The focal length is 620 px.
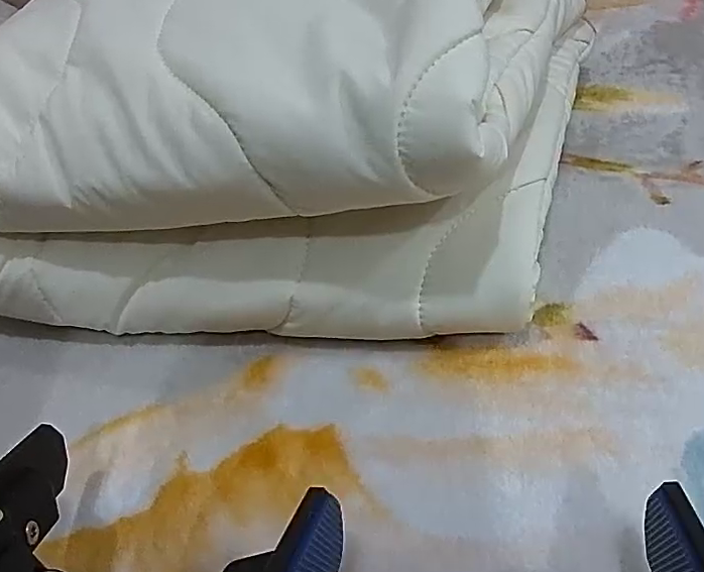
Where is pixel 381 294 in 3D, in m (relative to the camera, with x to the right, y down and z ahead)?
(0.008, 0.002, 0.173)

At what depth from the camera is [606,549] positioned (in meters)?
0.121

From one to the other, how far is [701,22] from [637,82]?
0.089m

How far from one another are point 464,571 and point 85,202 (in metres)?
0.143

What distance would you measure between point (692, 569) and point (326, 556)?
6.4 cm

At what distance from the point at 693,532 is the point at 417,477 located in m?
0.075

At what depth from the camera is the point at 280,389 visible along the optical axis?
0.586ft

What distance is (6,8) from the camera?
534mm

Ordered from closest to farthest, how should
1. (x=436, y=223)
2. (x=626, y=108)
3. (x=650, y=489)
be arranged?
(x=650, y=489) → (x=436, y=223) → (x=626, y=108)

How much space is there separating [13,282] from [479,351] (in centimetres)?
16.4

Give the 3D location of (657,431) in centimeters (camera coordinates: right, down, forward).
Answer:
(7.6, 3.6, 14.1)

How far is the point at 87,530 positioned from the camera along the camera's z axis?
153mm

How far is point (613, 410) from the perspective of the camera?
15.0 cm

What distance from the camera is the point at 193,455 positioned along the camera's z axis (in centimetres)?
16.6

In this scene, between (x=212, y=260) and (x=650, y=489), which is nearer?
(x=650, y=489)

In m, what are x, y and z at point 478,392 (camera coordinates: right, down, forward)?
(0.034, 0.029, 0.165)

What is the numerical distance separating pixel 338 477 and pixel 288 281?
58mm

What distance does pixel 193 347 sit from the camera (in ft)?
0.648

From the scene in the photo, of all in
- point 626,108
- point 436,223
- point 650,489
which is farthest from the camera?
point 626,108

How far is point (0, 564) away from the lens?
91 millimetres

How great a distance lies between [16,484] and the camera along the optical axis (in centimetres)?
11.8

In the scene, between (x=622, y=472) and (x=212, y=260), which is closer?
(x=622, y=472)

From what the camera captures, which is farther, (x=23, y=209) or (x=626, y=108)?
(x=626, y=108)
